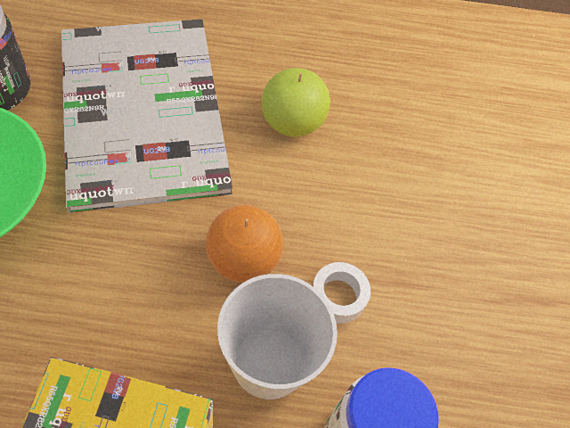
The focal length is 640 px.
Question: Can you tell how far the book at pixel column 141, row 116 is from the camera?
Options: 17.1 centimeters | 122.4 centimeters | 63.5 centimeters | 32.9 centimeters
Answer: 63.5 centimeters

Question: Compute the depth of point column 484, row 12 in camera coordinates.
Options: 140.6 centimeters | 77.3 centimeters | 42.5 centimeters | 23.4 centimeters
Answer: 77.3 centimeters

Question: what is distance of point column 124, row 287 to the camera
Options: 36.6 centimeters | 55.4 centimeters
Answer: 55.4 centimeters

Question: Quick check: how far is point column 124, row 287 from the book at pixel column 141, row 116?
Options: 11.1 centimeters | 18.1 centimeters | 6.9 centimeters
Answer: 18.1 centimeters

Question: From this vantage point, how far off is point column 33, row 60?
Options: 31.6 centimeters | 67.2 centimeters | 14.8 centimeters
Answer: 67.2 centimeters

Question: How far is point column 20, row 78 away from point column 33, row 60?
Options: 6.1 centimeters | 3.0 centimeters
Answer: 6.1 centimeters

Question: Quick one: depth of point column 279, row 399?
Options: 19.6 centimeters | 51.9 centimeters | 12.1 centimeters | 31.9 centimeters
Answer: 51.9 centimeters

